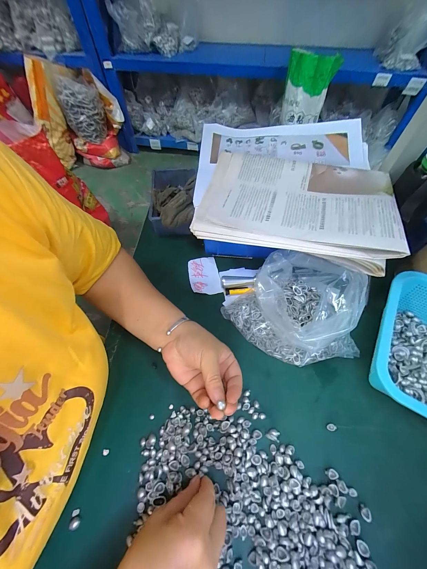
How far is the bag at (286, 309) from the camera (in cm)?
33.1
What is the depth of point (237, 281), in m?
0.386
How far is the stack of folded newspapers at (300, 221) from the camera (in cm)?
35.4
